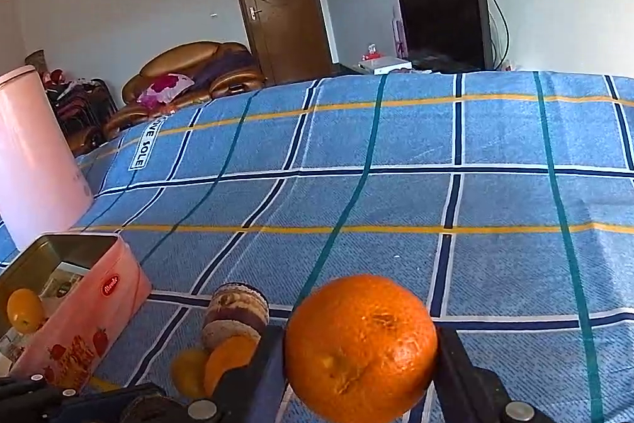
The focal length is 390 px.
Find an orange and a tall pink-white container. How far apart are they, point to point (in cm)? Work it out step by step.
Orange: pixel (361, 340), depth ≈ 9.9 cm
Tall pink-white container: pixel (36, 184), depth ≈ 34.4 cm
Difference across the image ≈ 39.8 cm
Depth difference = 34.4 - 9.9 = 24.5 cm
Total distance = √(difference across the image² + depth difference²) = √(39.8² + 24.5²) = 46.7 cm
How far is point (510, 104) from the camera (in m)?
0.319
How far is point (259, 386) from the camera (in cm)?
8.7
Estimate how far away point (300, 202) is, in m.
0.317
